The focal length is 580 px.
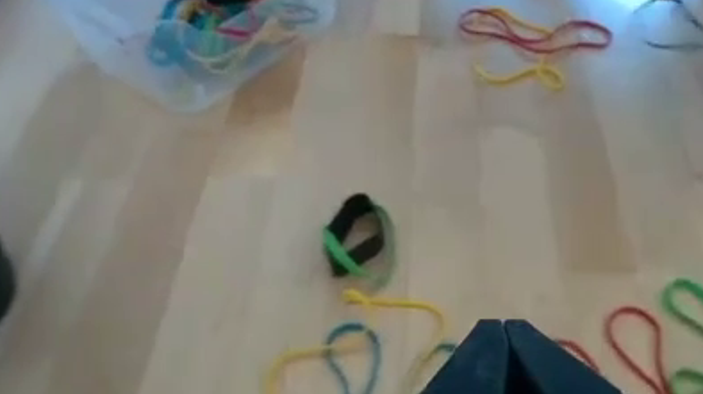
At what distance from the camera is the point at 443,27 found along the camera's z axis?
51.9 cm

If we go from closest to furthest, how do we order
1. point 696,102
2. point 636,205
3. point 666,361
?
point 666,361, point 636,205, point 696,102

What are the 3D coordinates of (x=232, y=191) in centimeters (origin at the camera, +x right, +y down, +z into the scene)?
(-7.7, -0.3, 40.2)

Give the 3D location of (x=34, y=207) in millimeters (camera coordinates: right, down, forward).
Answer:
(-202, 8, 404)

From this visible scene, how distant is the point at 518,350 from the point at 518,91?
39.9 centimetres

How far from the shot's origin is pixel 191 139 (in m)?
0.44

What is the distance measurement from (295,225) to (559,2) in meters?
0.35

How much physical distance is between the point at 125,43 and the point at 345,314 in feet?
0.91

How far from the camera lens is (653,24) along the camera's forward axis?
51.0cm

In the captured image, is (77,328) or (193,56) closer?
(77,328)

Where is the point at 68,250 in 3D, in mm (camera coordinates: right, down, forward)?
(-171, 34, 378)

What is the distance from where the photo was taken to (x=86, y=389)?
0.32 meters

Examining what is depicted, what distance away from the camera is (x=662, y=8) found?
0.53m

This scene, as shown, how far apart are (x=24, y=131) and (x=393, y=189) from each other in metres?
0.27

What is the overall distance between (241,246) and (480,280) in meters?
0.15

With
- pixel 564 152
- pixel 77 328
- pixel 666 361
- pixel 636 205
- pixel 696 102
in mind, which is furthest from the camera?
pixel 696 102

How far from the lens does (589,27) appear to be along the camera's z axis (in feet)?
1.67

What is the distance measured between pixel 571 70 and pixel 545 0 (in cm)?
10.6

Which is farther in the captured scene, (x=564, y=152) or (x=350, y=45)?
(x=350, y=45)

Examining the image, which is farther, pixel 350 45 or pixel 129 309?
pixel 350 45

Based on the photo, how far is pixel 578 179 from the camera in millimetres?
390

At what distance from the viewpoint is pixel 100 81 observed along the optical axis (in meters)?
0.49

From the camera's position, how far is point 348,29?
522 millimetres
